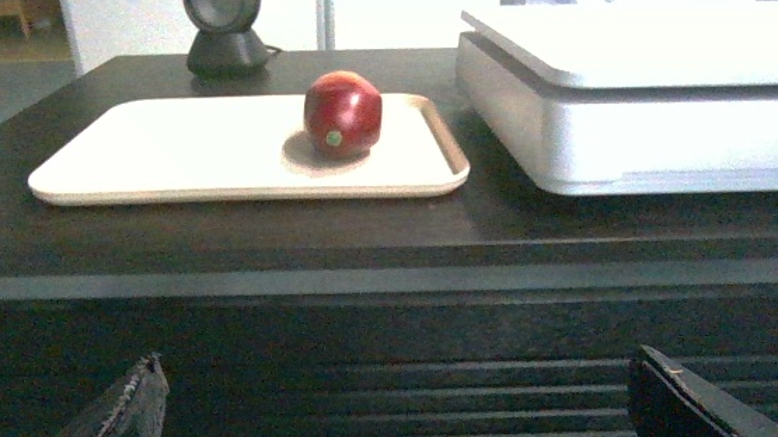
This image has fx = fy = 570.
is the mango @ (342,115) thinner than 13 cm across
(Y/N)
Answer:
Y
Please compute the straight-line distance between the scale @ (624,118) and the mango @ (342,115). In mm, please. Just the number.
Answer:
181
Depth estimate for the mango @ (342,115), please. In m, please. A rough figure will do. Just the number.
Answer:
0.40
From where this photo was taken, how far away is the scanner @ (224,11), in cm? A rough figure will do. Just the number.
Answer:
68
